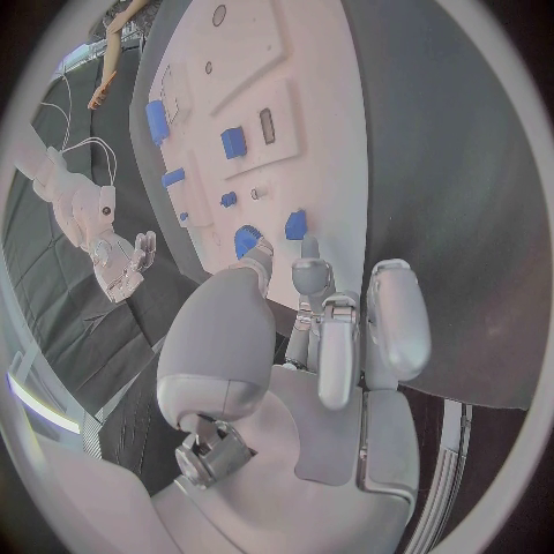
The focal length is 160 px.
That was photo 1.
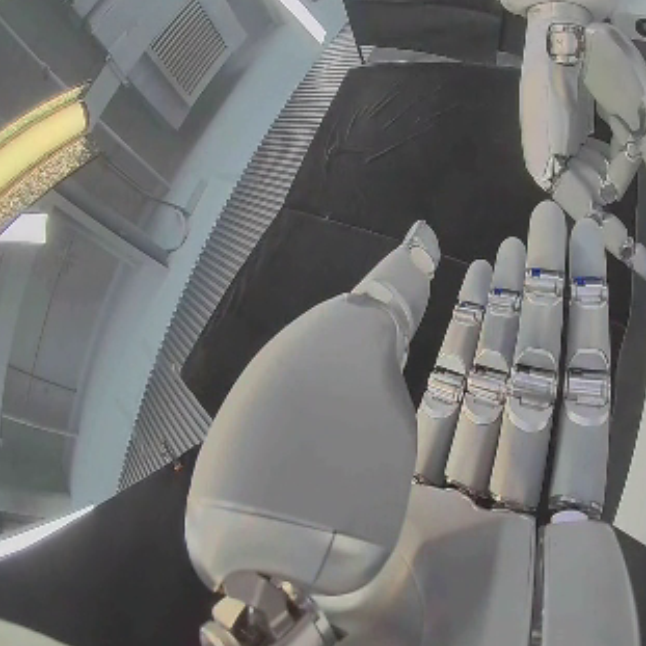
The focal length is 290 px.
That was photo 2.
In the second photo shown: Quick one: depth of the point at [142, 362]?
approximately 58.6 in
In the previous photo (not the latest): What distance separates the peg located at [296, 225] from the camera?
approximately 5.4 in
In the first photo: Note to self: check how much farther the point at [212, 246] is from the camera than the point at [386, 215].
approximately 7.8 in
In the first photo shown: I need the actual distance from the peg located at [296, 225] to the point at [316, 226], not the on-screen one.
approximately 0.9 in
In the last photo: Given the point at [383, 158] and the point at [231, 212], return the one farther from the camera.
the point at [231, 212]
